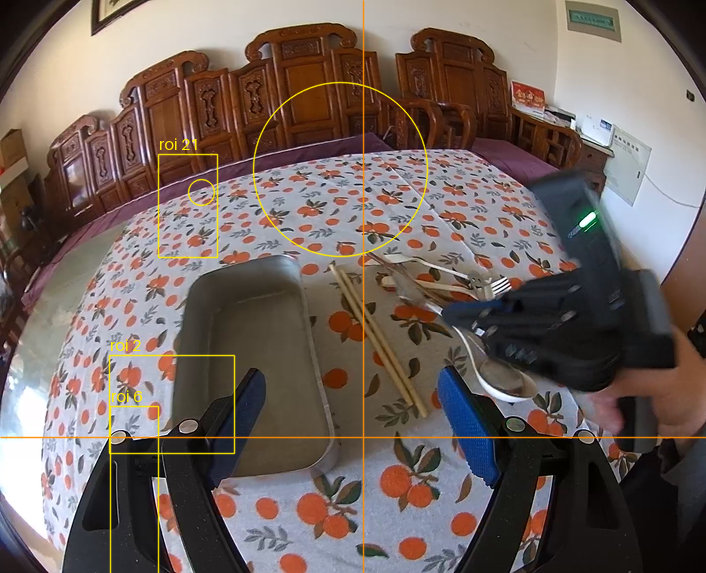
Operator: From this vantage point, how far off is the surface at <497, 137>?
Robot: 120.1 centimeters.
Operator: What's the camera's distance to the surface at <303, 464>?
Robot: 18.6 centimeters.
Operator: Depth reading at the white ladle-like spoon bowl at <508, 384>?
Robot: 18.9 centimeters.
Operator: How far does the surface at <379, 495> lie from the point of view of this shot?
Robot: 16.6 centimeters.
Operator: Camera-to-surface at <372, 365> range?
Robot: 24.4 centimeters.
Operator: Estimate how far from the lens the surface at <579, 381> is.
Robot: 9.2 centimeters.
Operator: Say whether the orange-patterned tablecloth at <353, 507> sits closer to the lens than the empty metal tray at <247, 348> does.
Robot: Yes.
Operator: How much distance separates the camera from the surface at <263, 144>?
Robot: 107.3 centimeters.
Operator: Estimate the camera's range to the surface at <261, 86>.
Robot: 90.8 centimeters.
